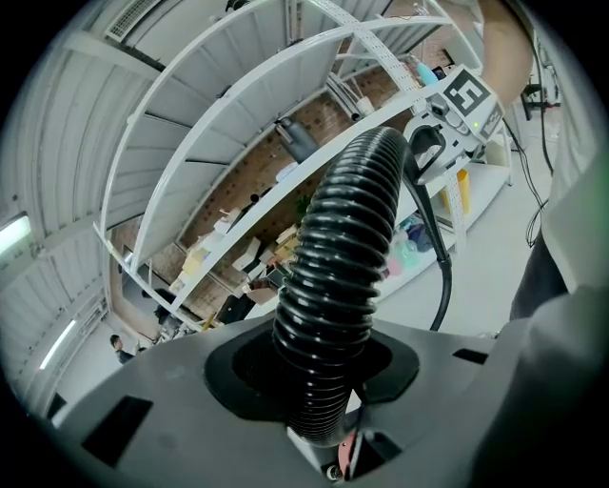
Input: Camera distance of pixel 343,323?
Output: Approximately 5.8cm
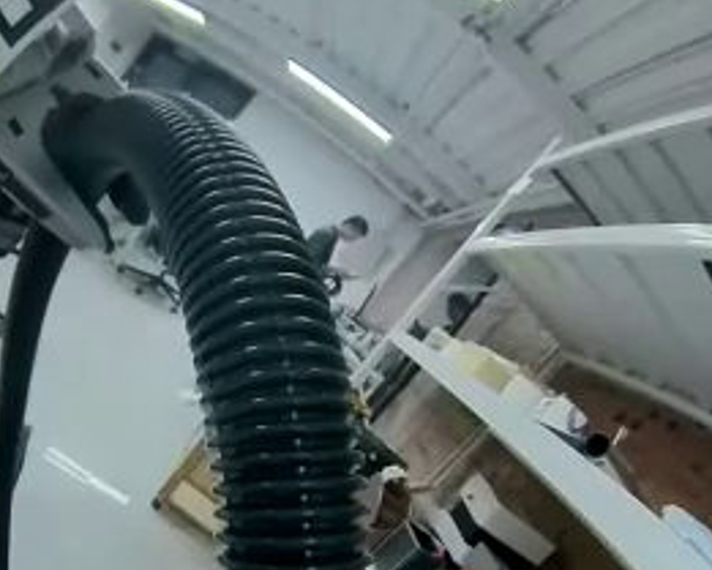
Input: Camera distance of pixel 298,347?
Output: Approximately 9.7cm
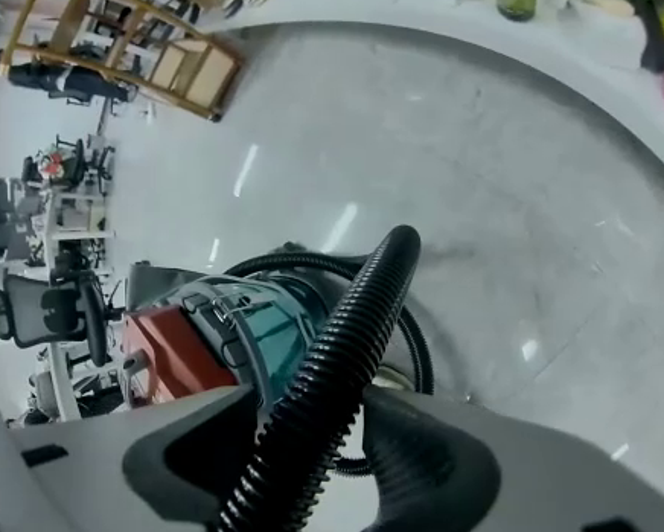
Input: Camera distance of pixel 133,160?
Output: Approximately 143.5cm
